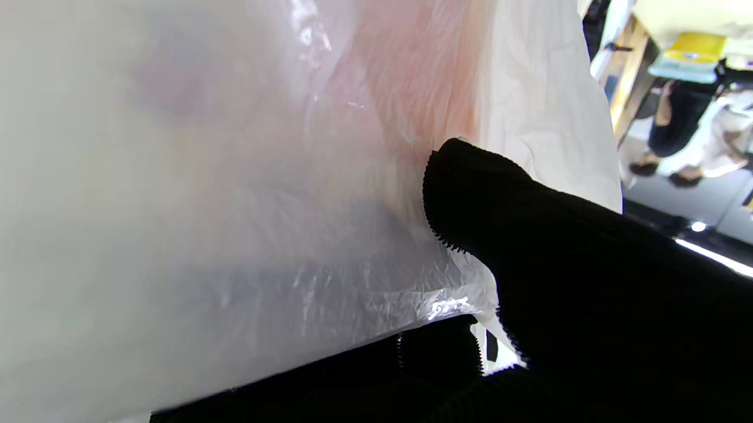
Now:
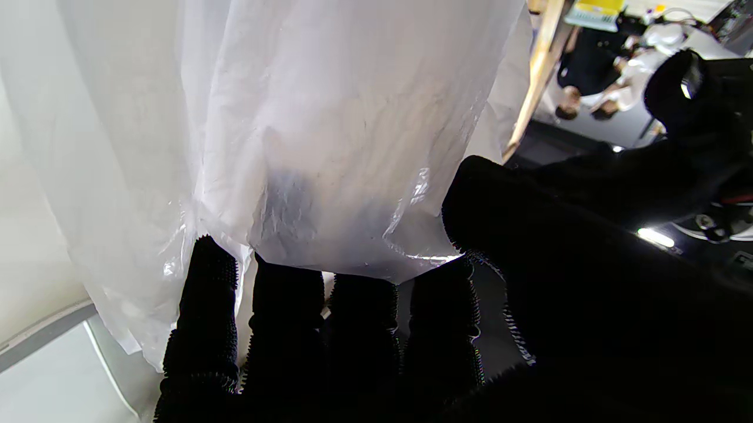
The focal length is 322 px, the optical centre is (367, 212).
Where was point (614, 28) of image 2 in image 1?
[711, 78]
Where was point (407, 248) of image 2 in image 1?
moved
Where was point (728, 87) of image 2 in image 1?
out of view
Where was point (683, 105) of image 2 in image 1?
out of view
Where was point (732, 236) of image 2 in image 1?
out of view
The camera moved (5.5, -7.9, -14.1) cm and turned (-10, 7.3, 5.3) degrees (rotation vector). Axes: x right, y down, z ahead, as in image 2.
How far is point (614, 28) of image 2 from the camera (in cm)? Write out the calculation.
In image 1: (711, 78)
Lens distortion: too large to triangulate
Depth: about 169.8 cm
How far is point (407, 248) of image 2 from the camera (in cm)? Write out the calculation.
In image 1: it moved, so can't triangulate
Depth: about 8.9 cm
